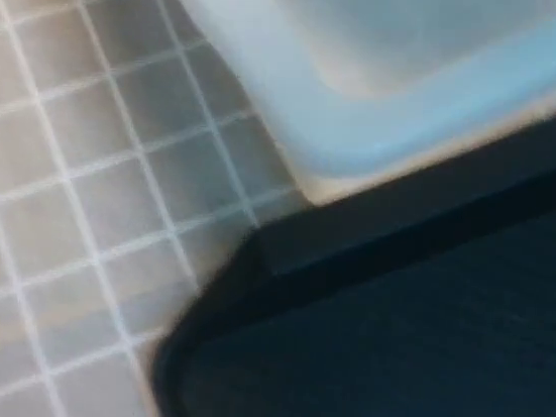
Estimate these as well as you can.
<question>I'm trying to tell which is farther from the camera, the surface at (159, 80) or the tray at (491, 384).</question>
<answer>surface at (159, 80)</answer>
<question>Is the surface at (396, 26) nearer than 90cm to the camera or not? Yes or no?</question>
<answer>yes</answer>
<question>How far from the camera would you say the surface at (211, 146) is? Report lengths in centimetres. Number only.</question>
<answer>47</answer>
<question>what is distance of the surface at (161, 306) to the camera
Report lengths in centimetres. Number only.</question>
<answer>44</answer>
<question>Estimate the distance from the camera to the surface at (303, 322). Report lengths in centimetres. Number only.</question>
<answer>43</answer>
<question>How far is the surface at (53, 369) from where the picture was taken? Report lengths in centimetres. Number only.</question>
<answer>42</answer>
